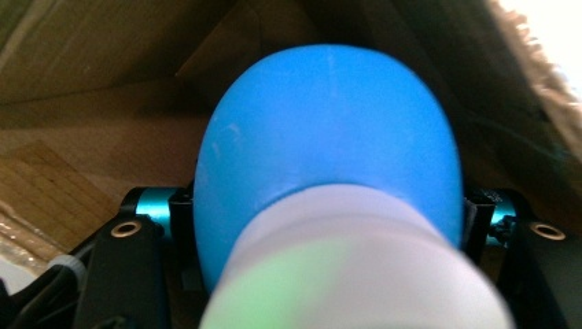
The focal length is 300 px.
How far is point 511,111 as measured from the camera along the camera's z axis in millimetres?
65

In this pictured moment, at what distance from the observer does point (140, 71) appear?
0.14m

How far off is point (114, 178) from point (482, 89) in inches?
3.84

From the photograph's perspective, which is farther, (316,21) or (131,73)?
(316,21)

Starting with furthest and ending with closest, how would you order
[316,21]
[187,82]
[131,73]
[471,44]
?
[187,82] > [316,21] > [131,73] > [471,44]

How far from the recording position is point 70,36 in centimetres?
7.7

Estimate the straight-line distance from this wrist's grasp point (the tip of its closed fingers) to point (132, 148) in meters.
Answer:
0.07

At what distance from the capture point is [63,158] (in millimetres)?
85

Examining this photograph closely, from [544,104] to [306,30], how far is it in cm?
15.9

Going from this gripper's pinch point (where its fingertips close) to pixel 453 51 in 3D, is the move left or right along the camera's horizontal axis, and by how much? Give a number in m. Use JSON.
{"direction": "right", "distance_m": 0.028}

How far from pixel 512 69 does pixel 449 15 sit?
0.054 feet

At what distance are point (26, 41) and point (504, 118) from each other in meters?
0.11

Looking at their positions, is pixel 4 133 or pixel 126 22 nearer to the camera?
pixel 4 133

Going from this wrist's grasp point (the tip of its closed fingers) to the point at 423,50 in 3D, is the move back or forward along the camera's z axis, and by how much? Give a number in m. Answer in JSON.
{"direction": "back", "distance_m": 0.031}

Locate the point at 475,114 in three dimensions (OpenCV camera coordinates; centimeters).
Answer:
(5.1, -1.4, 8.2)

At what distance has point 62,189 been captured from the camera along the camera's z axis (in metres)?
0.08

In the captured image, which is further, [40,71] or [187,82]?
[187,82]

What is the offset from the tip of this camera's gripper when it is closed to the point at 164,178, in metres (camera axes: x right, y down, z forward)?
(-0.062, -0.002, 0.008)

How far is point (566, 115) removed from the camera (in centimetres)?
5.3

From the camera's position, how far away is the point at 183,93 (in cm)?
18.7

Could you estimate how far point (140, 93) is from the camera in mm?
145

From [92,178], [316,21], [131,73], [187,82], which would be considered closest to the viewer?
[92,178]

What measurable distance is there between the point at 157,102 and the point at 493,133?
0.481ft

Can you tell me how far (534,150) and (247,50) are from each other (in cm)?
17.0

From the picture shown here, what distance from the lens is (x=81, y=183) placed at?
0.09 meters

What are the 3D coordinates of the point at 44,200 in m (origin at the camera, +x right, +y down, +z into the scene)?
(-0.061, 0.009, 0.073)

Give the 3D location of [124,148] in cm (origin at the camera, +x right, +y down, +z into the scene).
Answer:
(-6.2, -0.6, 11.0)
